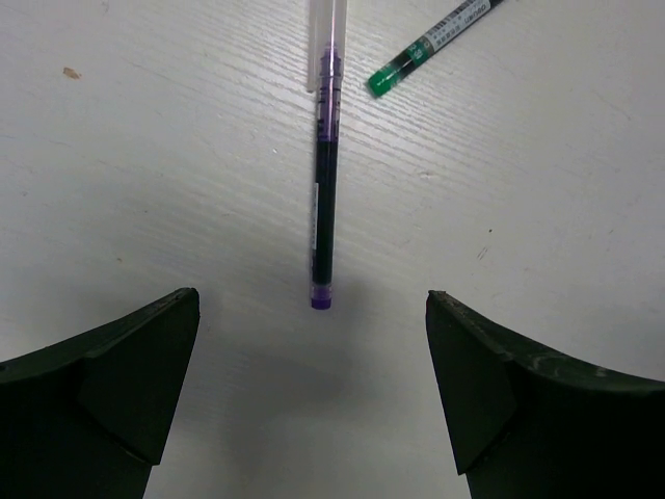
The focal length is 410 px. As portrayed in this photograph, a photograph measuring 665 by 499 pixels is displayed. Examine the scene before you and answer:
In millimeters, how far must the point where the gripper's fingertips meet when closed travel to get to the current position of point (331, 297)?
47

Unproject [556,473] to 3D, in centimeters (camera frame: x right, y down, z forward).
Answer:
(3.9, 3.7, 6.8)

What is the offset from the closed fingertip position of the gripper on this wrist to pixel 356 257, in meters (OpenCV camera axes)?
(0.021, -0.015, 0.045)

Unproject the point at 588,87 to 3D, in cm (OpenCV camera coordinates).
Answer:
(12.4, -7.8, 19.0)

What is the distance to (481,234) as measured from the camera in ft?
0.65

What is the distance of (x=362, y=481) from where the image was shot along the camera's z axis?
0.723ft

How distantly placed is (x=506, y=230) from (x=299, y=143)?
10.9 cm

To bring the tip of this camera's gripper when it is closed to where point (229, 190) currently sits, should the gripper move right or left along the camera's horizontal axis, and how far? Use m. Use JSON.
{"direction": "left", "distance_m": 0.037}

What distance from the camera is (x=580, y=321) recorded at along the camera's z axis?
0.704 ft

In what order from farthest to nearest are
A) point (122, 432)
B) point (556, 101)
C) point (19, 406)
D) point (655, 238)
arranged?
point (655, 238), point (556, 101), point (122, 432), point (19, 406)

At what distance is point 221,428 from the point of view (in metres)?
0.20

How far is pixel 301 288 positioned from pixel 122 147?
0.10 m

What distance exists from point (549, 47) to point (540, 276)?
108mm

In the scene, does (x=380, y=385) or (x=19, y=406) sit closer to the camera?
(x=19, y=406)

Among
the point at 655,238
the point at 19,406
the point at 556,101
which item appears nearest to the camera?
the point at 19,406

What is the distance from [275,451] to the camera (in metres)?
0.21

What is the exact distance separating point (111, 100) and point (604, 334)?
268 millimetres

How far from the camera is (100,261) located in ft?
0.60

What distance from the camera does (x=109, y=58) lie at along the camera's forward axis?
16.6 centimetres

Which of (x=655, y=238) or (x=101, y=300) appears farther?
(x=655, y=238)

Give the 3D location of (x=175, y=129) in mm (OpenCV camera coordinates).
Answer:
(-64, -53, 174)

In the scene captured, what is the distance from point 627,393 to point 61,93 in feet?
0.67

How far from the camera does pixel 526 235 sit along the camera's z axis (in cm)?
20.1

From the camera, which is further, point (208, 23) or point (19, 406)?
point (208, 23)

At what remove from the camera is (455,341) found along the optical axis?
0.12 metres

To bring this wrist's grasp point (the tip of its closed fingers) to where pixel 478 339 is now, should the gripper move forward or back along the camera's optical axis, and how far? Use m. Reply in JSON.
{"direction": "back", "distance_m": 0.052}

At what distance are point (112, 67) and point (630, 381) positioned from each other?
0.20 metres
